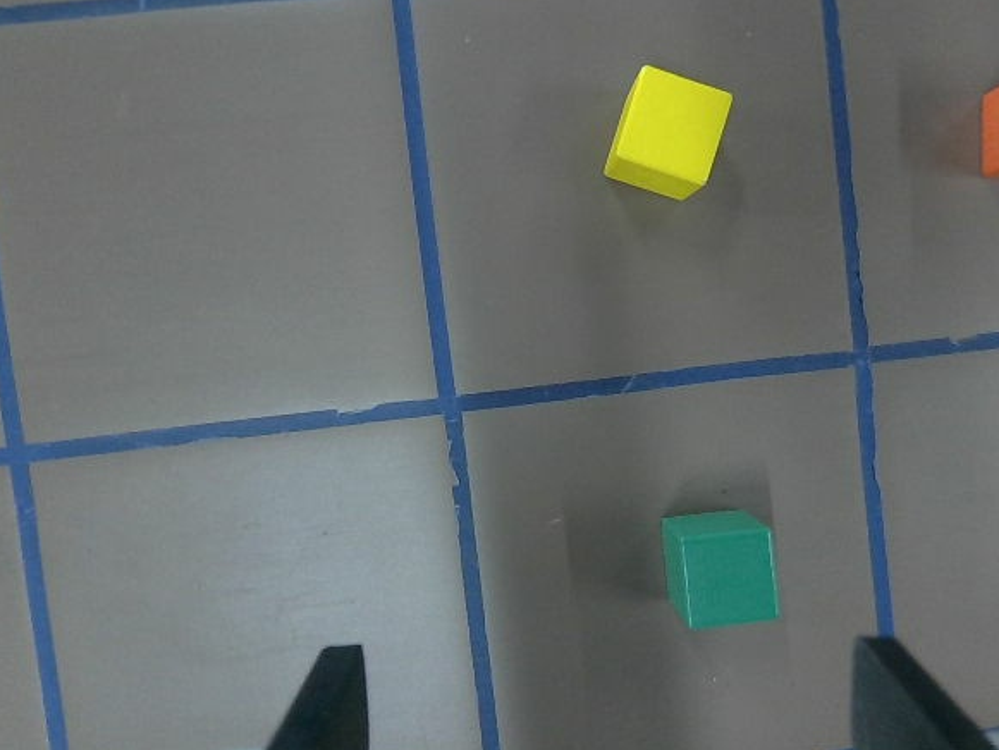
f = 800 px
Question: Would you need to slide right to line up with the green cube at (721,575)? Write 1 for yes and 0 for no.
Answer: 1

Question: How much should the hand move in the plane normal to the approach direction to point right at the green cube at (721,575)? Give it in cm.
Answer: It's 8.0 cm to the right and 7.7 cm down.

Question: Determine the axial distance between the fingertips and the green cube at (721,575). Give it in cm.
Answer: I'd say 24.9 cm.

